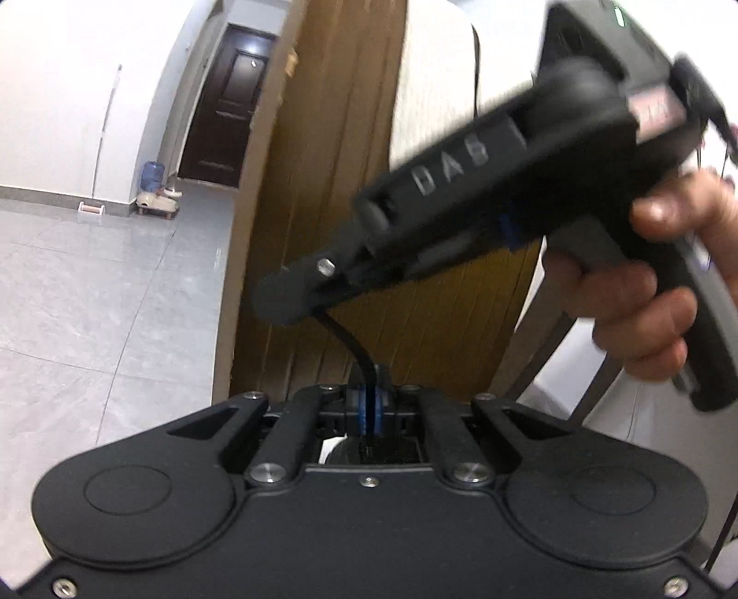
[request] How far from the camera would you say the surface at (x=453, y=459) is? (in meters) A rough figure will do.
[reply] 0.06 m
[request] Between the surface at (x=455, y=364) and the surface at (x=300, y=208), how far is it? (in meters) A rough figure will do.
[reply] 0.30 m
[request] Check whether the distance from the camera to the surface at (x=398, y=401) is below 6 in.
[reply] Yes
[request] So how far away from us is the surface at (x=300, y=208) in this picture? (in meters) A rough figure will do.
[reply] 0.29 m
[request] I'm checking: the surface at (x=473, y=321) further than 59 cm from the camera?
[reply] No
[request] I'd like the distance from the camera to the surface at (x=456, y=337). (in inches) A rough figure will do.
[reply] 17 in
